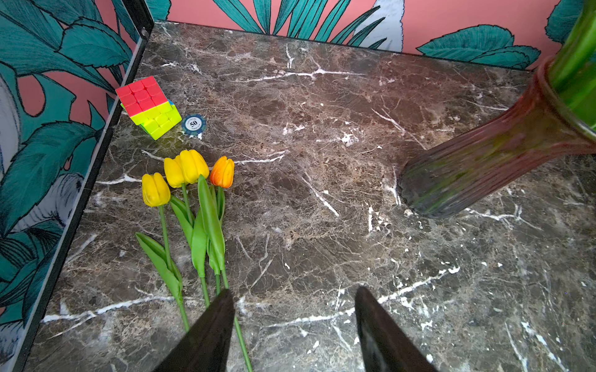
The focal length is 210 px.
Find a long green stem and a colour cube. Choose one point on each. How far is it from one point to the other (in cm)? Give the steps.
Long green stem: at (162, 216), depth ≈ 29.3 cm
Colour cube: at (151, 111), depth ≈ 30.5 cm
Difference across the image ≈ 14.3 cm
Depth difference = 30.5 − 29.3 = 1.2 cm
Distance = √(difference across the image² + depth difference²) = √(14.3² + 1.2²) = 14.4 cm
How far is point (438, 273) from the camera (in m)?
0.323
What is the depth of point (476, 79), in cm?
51.2
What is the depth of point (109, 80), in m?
0.393
